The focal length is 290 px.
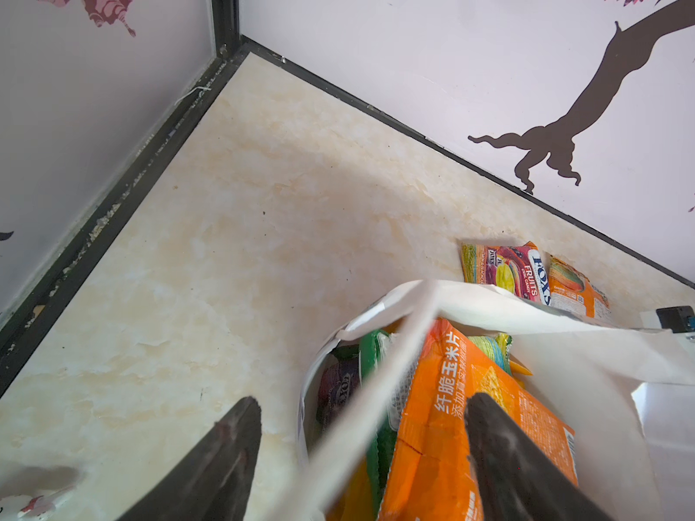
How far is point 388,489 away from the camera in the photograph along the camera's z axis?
0.146 m

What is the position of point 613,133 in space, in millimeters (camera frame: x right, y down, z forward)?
(464, -207, 474)

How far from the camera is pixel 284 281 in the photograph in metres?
0.370

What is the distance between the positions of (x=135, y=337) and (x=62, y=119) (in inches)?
8.45

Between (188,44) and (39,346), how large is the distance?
0.402 meters

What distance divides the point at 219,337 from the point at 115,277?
12.1 cm

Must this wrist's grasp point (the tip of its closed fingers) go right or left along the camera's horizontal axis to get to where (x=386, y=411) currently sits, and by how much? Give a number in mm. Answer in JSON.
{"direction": "right", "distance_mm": 19}

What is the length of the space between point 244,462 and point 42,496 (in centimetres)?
28.8

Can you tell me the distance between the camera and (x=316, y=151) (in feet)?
1.482

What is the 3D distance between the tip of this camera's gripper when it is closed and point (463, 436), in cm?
9.3

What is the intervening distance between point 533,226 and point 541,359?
15.45 inches

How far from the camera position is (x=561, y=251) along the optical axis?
21.68 inches

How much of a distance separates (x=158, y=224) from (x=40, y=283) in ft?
0.441

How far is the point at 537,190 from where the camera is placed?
1.984 ft

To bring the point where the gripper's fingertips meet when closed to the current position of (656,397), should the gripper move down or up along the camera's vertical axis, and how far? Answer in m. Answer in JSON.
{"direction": "down", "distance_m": 0.032}

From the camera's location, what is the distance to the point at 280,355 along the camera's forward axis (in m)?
0.342

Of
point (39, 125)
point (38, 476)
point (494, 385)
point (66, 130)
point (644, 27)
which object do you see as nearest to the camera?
point (494, 385)

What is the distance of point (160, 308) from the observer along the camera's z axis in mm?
322

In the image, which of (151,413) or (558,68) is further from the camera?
(558,68)

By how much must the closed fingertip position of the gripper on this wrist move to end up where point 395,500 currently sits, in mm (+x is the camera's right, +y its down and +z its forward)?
(19, 60, 47)

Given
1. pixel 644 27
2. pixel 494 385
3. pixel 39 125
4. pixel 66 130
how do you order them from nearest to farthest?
pixel 494 385
pixel 39 125
pixel 66 130
pixel 644 27

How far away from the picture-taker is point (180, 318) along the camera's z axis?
0.324 m

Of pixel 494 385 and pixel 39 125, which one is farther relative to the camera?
pixel 39 125

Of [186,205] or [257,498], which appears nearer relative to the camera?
[257,498]

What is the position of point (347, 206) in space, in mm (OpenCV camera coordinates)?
(2, -76, 436)

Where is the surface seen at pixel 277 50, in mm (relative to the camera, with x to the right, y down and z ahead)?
(-122, -345, 503)

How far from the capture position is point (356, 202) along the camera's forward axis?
0.443 meters
